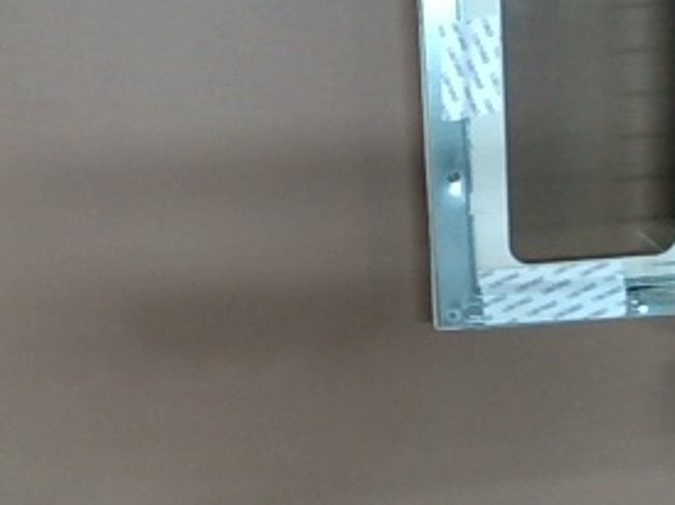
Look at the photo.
the point at (321, 190) z-depth:
0.541 metres
range to the point at (92, 25):
0.499 metres
depth at the point at (267, 131):
0.528 metres
viewer distance to the point at (336, 205):
0.544 metres
the point at (373, 247) depth estimate:
0.554 metres
